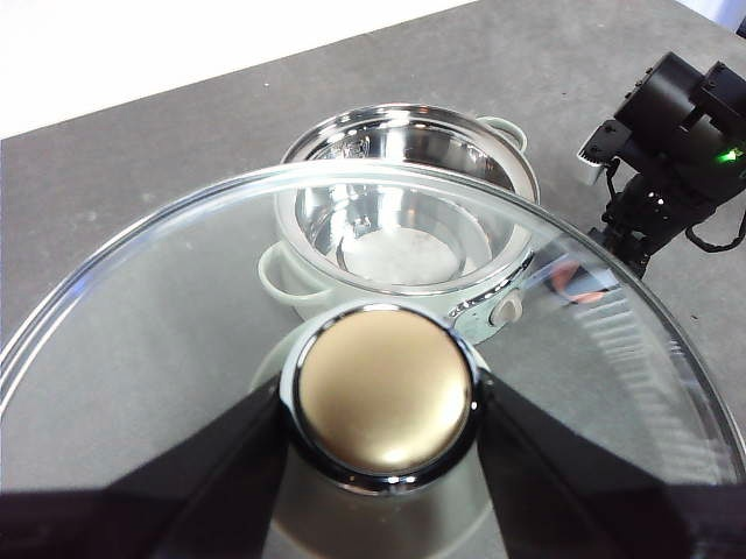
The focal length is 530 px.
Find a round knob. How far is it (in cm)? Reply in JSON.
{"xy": [385, 379], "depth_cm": 10.7}
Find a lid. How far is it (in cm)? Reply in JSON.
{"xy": [154, 338], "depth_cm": 51.6}
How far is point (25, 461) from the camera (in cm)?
44.2
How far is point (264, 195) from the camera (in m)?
0.20
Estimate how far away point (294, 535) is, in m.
0.11
